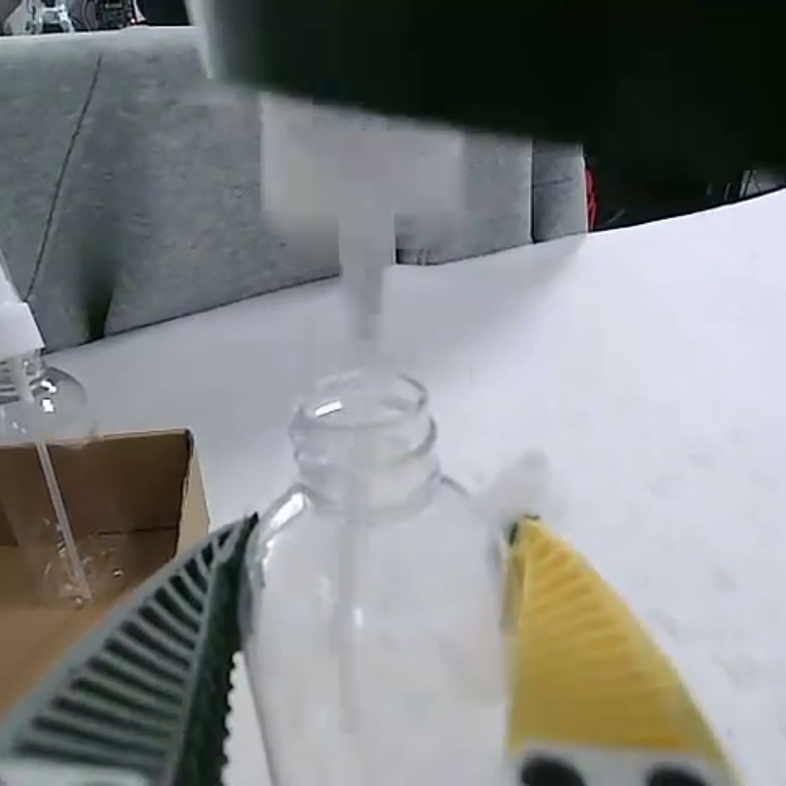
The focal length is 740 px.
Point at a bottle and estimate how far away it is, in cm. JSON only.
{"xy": [377, 572], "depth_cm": 10.5}
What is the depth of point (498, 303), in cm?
51.8
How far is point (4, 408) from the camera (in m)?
0.266
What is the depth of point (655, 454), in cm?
36.4
